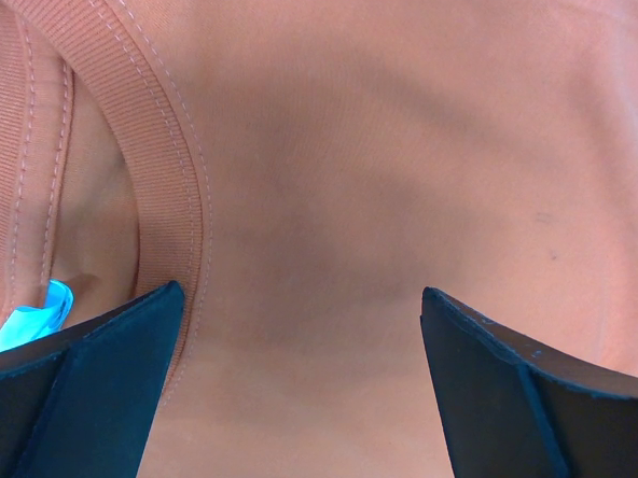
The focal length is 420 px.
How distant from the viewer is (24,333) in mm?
120

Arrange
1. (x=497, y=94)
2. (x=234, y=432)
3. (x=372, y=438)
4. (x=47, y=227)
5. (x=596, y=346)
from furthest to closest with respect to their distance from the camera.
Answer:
(x=596, y=346), (x=372, y=438), (x=234, y=432), (x=497, y=94), (x=47, y=227)

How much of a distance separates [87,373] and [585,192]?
0.204 m

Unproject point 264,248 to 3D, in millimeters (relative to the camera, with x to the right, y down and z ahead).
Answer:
(-20, 3, 155)

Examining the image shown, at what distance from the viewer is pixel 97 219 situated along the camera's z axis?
0.441ft

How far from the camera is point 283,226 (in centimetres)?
15.4

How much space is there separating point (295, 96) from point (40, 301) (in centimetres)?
10.5

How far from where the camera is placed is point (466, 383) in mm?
103

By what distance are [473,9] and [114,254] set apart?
14.8cm

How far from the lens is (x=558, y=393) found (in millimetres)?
64

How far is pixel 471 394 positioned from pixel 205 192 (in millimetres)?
100

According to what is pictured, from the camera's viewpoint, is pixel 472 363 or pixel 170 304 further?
pixel 170 304

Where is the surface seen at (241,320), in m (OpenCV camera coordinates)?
(-0.030, 0.032, 0.163)

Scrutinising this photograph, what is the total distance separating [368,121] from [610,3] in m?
0.104

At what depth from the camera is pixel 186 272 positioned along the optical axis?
14.9 cm

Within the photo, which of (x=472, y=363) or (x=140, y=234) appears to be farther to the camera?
(x=140, y=234)

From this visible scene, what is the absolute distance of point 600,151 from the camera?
184 millimetres

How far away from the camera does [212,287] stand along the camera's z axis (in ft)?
0.508

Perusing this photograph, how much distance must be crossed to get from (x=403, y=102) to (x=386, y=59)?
0.016 meters

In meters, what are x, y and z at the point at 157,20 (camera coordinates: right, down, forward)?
(-0.046, -0.062, 0.120)

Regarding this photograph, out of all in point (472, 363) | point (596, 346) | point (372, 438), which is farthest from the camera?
point (596, 346)

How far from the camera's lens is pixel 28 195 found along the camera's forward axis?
4.95 inches

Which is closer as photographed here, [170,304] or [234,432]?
[170,304]
